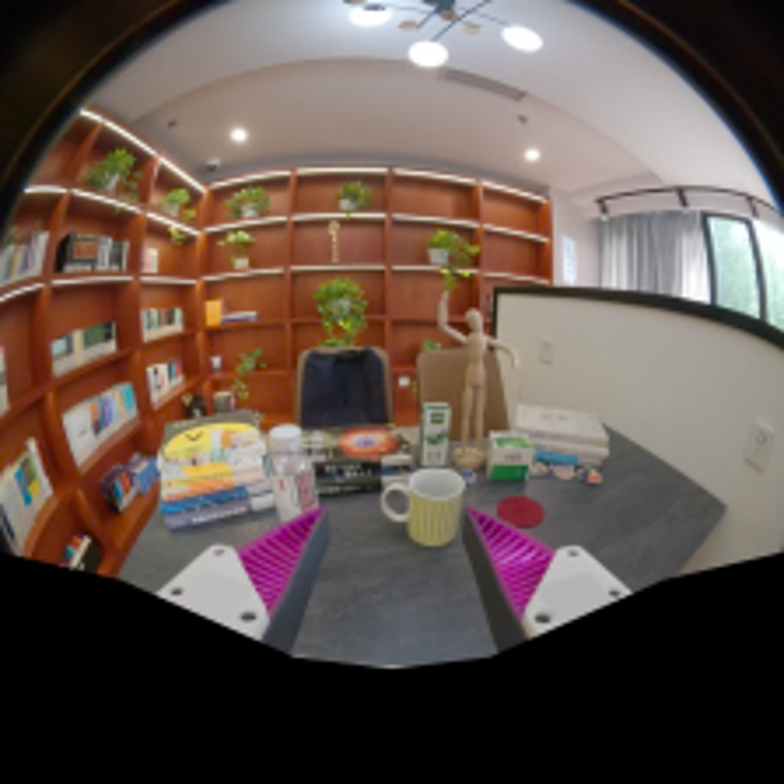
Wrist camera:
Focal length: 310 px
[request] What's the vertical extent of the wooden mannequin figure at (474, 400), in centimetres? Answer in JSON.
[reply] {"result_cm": 29.4}
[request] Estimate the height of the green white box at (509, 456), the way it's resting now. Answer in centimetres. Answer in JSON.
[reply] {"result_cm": 7.4}
